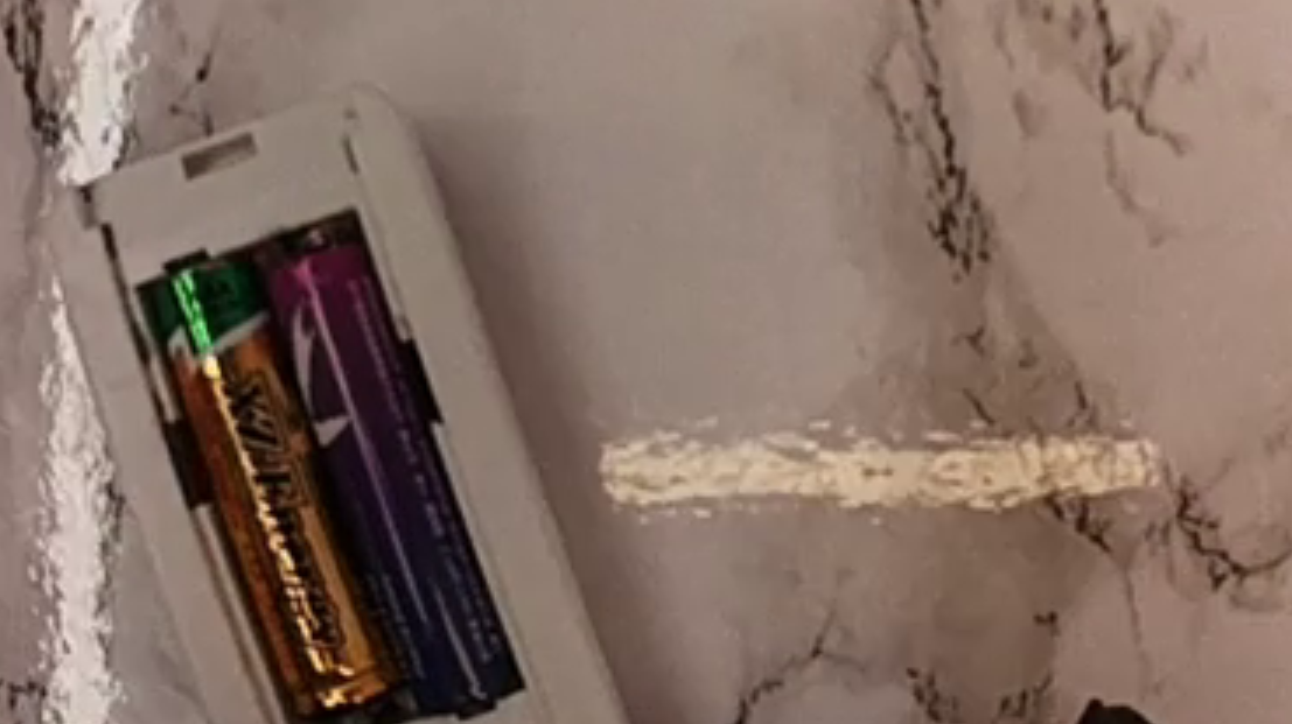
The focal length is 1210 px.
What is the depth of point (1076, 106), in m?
0.13
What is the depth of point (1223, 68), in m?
0.13
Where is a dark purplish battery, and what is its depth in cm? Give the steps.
Position in the image: (355, 365)
Opposite edges: (305, 235), (471, 711)
Span in the image = √((471 - 305)² + (711 - 235)²) = 504 px
Actual span ≈ 4.4 cm
Distance = focal length × actual span / span in the image = 1210 × 4.4 / 504 = 10.6 cm
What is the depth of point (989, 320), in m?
0.13
